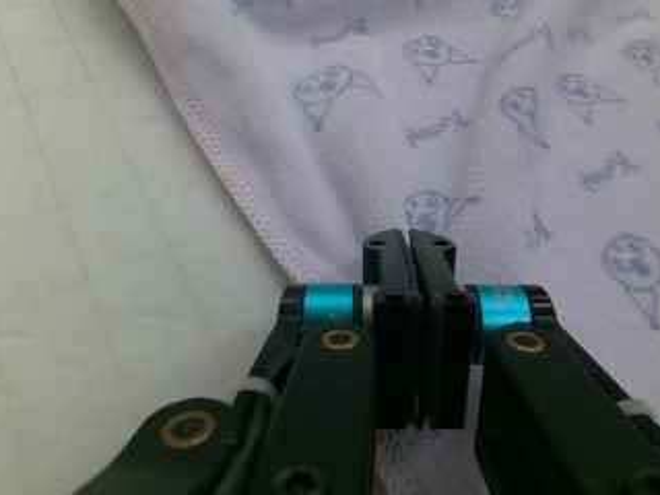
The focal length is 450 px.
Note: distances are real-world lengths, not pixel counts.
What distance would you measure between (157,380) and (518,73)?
16.2 cm

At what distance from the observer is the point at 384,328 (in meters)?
0.08

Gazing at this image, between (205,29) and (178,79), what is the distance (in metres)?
0.02

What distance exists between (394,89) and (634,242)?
0.309 ft

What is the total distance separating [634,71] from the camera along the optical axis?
18.7 centimetres

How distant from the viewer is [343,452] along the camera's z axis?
0.163 ft

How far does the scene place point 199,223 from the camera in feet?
0.40

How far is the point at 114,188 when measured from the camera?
125mm

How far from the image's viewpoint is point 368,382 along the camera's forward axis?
0.198 ft

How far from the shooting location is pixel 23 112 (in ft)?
0.45

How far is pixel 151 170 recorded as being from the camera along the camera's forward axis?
0.13m

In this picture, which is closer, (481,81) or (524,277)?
(524,277)

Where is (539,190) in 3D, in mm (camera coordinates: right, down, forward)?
(64, -17, 133)

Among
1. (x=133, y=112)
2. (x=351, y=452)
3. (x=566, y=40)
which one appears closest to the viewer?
(x=351, y=452)

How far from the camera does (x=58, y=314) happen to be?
0.341 feet

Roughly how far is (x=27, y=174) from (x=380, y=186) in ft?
0.31

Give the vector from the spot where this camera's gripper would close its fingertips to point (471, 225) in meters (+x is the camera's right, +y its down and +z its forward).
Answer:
(0.019, -0.013, 0.001)

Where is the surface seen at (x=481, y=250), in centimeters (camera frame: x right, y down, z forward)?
(3.7, 0.1, 10.8)

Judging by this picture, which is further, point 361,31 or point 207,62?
point 361,31

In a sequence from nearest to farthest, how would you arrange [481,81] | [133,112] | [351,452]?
[351,452], [133,112], [481,81]

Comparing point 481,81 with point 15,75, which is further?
point 481,81

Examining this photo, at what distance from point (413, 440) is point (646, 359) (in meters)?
0.07

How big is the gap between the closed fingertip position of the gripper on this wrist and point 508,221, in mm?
34

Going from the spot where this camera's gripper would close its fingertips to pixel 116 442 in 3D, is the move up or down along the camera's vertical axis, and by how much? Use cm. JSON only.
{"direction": "down", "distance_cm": 3.1}

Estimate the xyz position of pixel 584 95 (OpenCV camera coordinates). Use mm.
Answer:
(102, -61, 172)

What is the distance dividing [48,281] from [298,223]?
0.195ft

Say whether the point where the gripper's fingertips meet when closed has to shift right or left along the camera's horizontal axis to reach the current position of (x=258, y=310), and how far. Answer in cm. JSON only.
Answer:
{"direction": "left", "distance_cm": 3.5}
